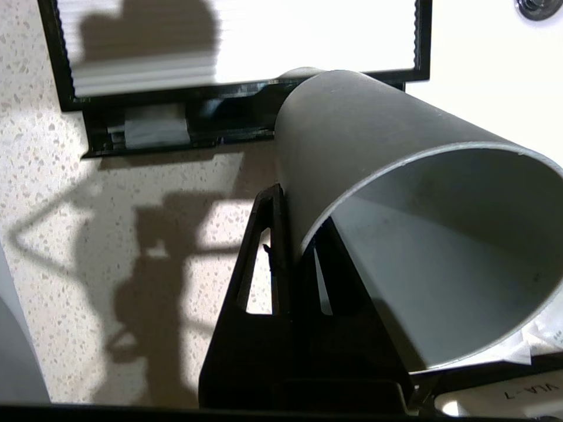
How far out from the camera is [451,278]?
159mm

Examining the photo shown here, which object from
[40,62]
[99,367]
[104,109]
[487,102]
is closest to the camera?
[104,109]

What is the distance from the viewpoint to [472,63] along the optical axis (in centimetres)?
40.8

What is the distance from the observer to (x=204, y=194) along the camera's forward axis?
303mm

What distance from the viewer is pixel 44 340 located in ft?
1.042

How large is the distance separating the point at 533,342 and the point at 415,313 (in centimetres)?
29.4

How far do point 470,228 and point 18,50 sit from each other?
30.3 centimetres

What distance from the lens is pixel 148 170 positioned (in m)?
0.292

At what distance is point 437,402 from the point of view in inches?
18.12

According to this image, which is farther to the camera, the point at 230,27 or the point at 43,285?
the point at 43,285

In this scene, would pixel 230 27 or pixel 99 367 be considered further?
pixel 99 367

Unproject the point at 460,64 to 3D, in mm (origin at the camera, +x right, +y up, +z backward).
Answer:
(182, 151, -406)

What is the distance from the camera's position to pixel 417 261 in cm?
17.1

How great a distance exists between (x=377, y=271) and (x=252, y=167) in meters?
0.157

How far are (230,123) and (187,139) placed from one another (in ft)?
0.095

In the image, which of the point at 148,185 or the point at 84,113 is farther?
the point at 148,185

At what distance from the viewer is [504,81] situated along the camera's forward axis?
0.419 m

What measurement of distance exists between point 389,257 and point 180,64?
15.3 centimetres

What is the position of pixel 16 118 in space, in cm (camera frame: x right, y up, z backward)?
(-19.4, 6.8, -26.8)

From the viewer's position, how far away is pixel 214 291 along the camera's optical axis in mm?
326

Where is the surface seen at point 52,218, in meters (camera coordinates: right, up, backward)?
(-0.181, -0.006, -0.291)

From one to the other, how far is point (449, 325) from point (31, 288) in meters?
0.313

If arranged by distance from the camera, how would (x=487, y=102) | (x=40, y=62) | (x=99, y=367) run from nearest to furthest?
1. (x=40, y=62)
2. (x=99, y=367)
3. (x=487, y=102)
